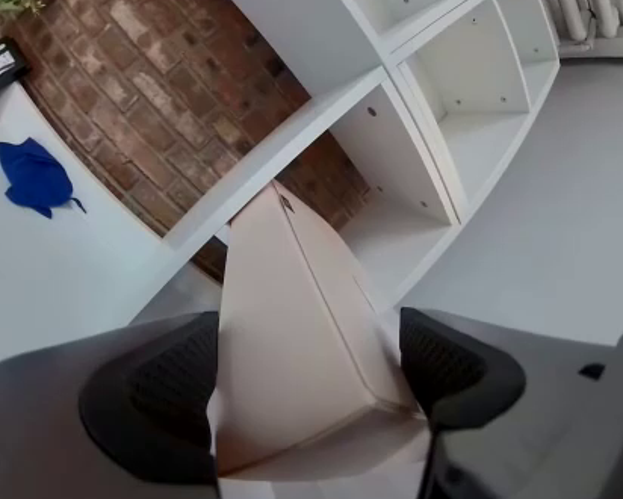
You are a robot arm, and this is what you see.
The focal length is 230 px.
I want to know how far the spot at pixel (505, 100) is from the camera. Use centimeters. About 33.3 cm from the camera.
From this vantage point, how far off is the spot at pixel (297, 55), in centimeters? I'd estimate 29.3 cm.
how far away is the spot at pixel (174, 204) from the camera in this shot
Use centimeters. That's 45.5 cm.
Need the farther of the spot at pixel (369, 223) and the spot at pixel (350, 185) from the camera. the spot at pixel (350, 185)
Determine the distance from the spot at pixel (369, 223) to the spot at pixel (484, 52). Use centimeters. I'd say 43.8 cm.
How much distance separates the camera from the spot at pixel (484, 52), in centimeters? It's about 27.9 cm away.
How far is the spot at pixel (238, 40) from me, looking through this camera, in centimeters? Its depth is about 33.9 cm.
